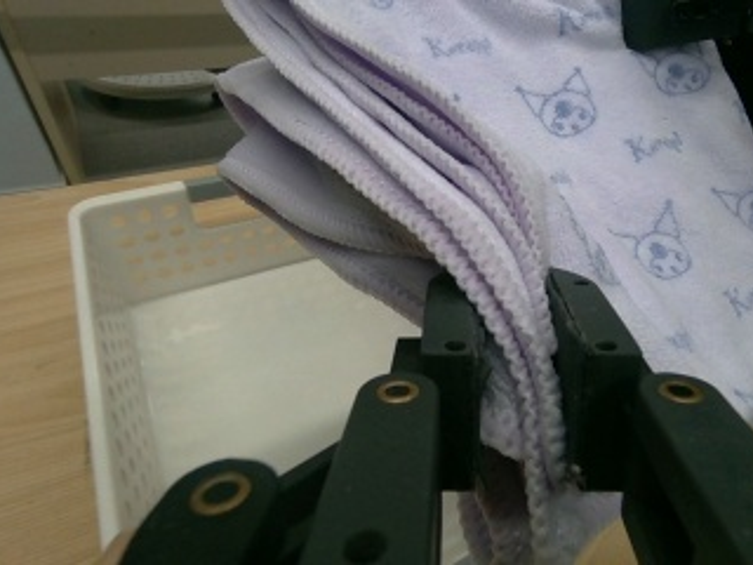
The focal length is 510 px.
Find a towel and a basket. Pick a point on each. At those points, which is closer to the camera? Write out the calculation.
Towel: pixel (476, 147), depth ~ 11.3 cm
Basket: pixel (220, 321), depth ~ 35.5 cm
Compare the depths: 11.3 < 35.5
Answer: towel
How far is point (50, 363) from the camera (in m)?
0.313
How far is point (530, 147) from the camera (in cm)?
17.0
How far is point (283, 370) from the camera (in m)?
0.332
